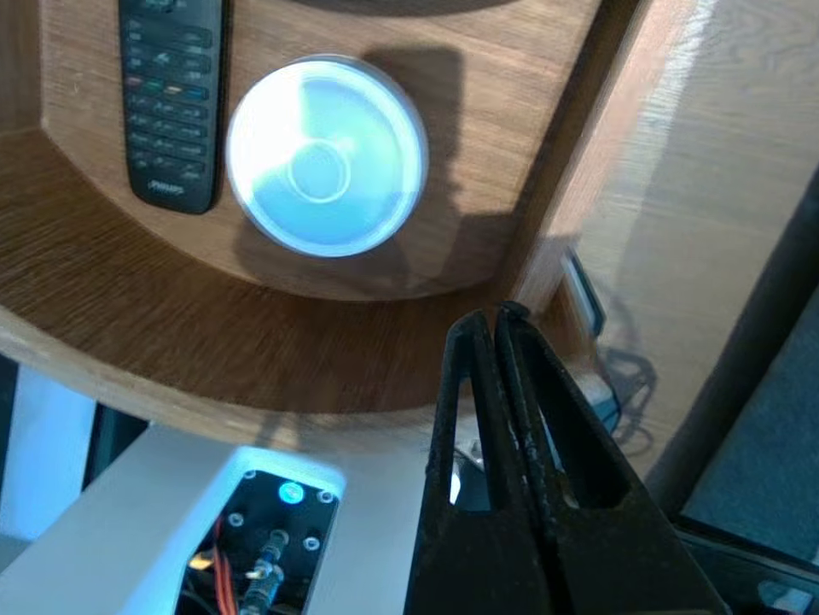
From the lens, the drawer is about 0.234 m away.
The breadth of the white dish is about 0.081 m.
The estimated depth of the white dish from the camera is 0.222 m.
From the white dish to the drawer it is 0.125 m.
